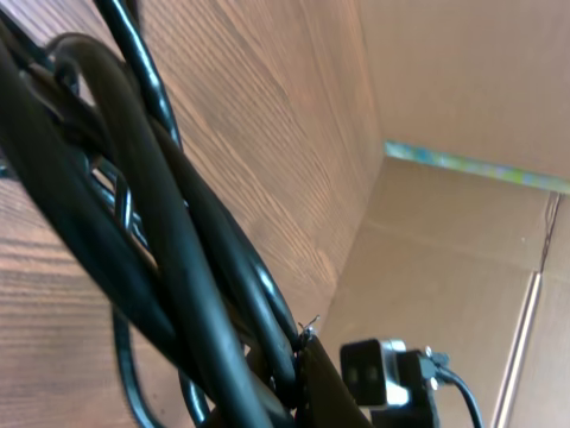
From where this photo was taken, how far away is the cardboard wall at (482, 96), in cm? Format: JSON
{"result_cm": 75.4}
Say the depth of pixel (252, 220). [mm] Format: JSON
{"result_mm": 538}
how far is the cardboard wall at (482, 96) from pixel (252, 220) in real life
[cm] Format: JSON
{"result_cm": 54.5}
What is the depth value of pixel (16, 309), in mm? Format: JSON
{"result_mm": 277}
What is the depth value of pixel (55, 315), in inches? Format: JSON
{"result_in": 12.0}
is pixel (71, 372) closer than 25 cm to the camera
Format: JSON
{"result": false}
